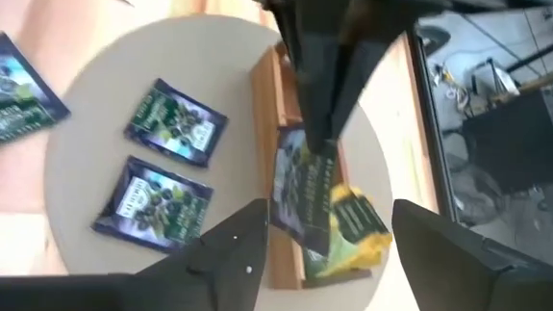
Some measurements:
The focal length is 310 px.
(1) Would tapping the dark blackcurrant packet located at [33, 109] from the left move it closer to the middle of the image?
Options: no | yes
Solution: yes
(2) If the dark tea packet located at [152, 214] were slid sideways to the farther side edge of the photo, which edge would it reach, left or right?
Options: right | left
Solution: right
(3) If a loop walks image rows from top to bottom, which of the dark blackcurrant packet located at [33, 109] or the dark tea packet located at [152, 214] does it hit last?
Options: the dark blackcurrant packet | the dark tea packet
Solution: the dark tea packet
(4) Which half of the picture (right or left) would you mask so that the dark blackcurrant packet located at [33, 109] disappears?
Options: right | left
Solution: left
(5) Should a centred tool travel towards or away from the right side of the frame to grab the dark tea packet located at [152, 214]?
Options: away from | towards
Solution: away from
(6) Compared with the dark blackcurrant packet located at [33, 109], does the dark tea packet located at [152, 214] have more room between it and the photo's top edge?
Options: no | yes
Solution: yes
